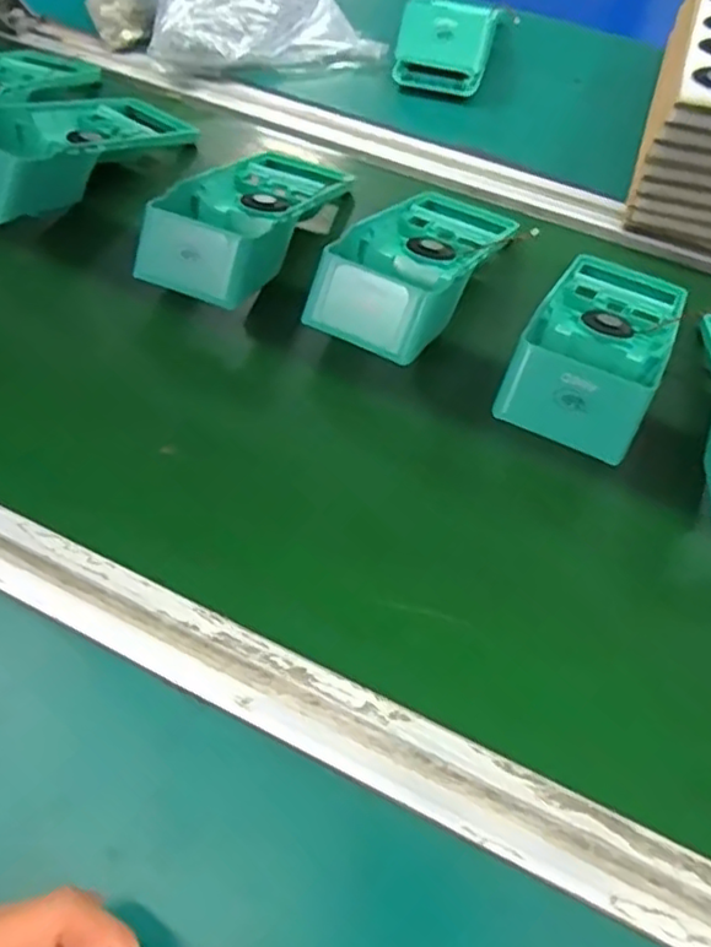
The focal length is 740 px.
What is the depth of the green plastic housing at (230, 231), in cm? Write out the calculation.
Edges: (155, 285), (316, 164)
Real span: about 14.2 cm
Span in the image = sqrt((316 - 155)^2 + (285 - 164)^2) = 201 px
Depth = focal length * real span / span in the image = 740 * 14.2 / 201 = 52.3 cm
